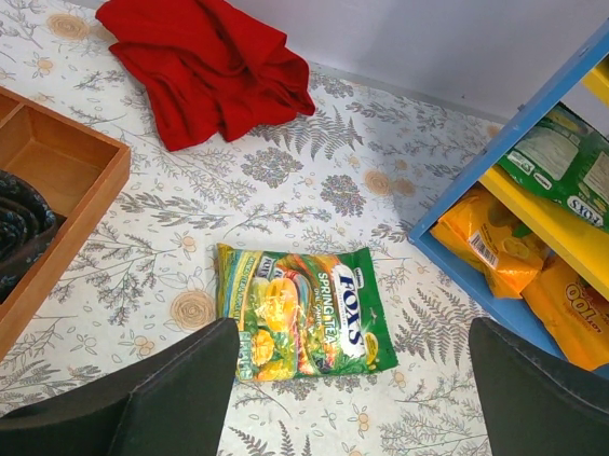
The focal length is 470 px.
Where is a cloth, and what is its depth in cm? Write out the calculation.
Location: (210, 59)
Opposite edges: (140, 80), (283, 33)
Size in pixels = sqrt((283 - 140)^2 + (80 - 33)^2) = 151 px
Real size: about 16.1 cm
Depth = focal length * real size / size in pixels = 470 * 16.1 / 151 = 50.1 cm
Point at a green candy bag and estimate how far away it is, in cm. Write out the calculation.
Location: (301, 302)
Opposite edges: (218, 312), (383, 312)
Size in pixels = 383 - 218 = 165 px
Real size: about 16.5 cm
Depth = focal length * real size / size in pixels = 470 * 16.5 / 165 = 47.0 cm
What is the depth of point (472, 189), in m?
0.531
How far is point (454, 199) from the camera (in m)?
0.505
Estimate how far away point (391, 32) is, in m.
0.647
